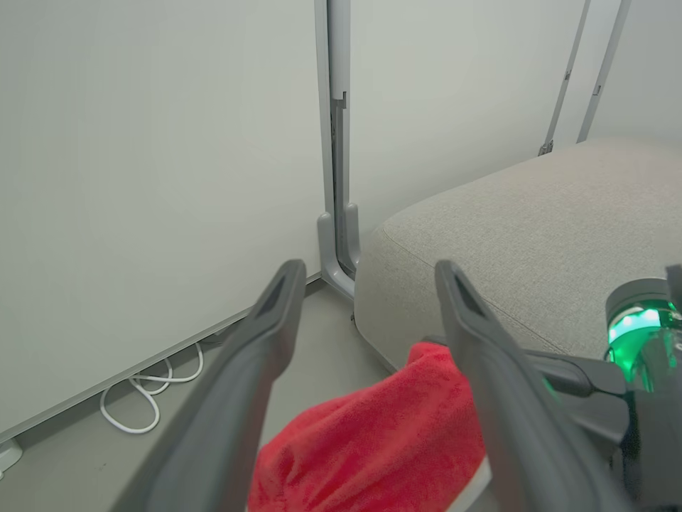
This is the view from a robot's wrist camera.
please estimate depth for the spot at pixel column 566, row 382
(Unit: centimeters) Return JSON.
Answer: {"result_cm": 11.5}
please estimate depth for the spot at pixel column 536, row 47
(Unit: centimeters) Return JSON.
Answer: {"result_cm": 99.2}
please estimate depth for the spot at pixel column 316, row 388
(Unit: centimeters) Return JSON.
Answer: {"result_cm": 71.0}
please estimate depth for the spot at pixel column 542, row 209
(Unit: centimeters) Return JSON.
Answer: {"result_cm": 52.7}
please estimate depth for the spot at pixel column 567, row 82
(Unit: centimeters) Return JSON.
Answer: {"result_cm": 121.2}
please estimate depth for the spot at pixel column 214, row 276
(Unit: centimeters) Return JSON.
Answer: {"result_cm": 70.7}
